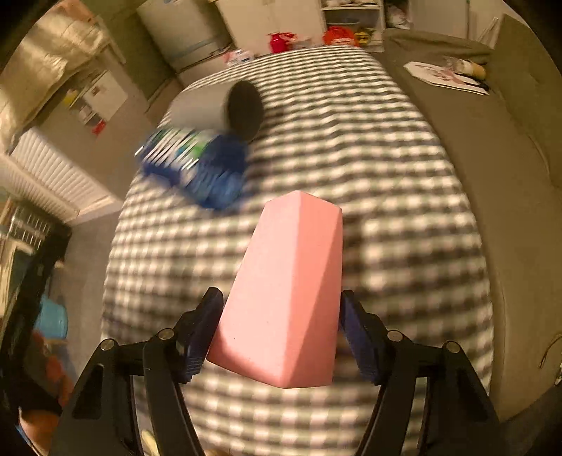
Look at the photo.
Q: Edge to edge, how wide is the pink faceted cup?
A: ~2.1 inches
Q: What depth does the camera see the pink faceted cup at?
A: ~3.5 inches
